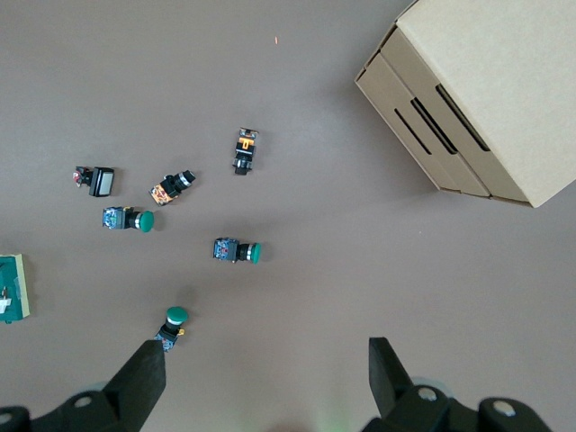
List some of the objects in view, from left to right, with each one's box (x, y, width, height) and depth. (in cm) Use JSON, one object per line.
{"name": "teal box", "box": [0, 255, 30, 69], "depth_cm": 62.5}
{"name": "small black device", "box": [73, 166, 41, 31], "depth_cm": 58.8}
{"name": "small black device", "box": [103, 206, 51, 26], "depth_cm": 59.7}
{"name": "small black device", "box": [149, 170, 46, 36], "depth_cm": 59.1}
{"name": "small black device", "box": [154, 307, 34, 45], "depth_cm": 63.4}
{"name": "small black device", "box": [233, 128, 26, 48], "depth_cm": 57.2}

